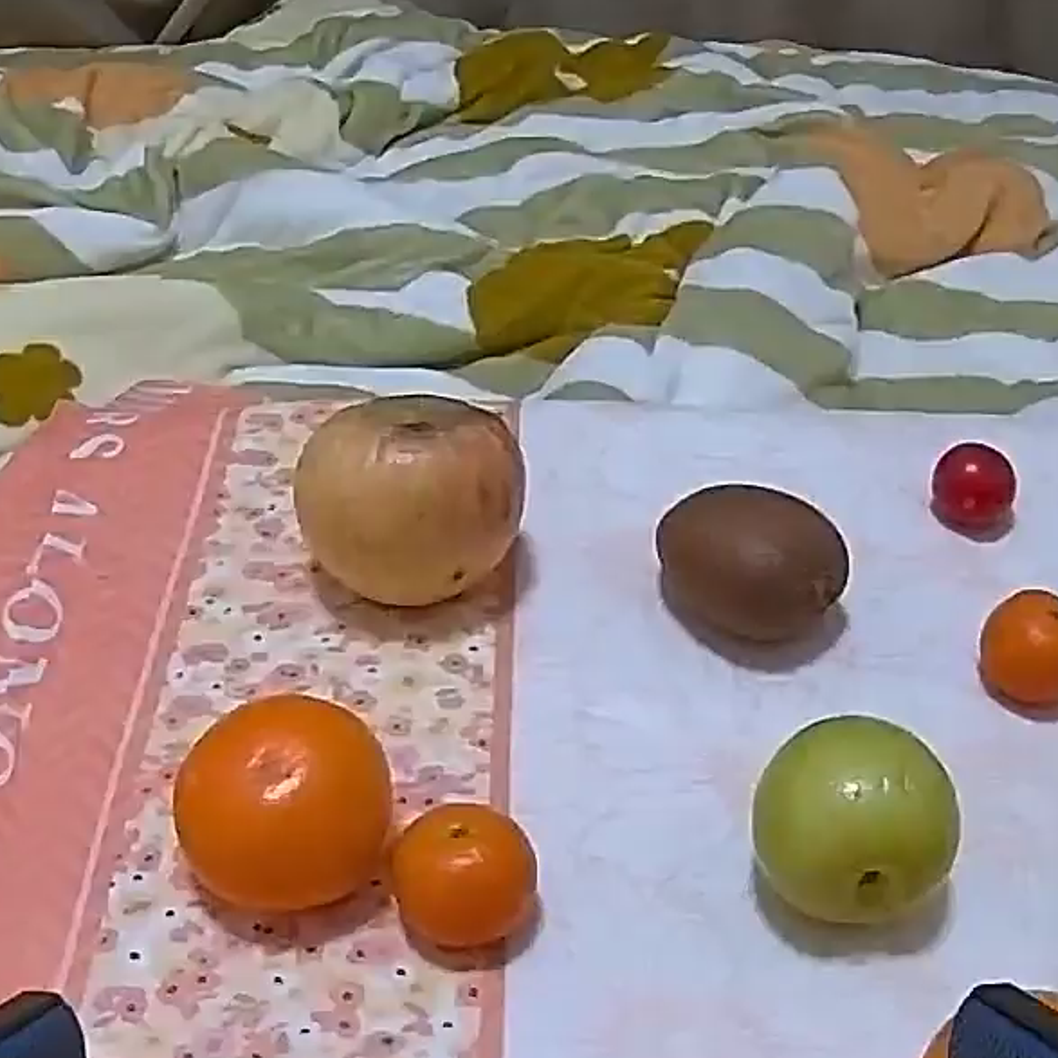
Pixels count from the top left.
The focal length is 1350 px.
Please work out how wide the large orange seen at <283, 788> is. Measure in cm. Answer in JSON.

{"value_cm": 5.7}

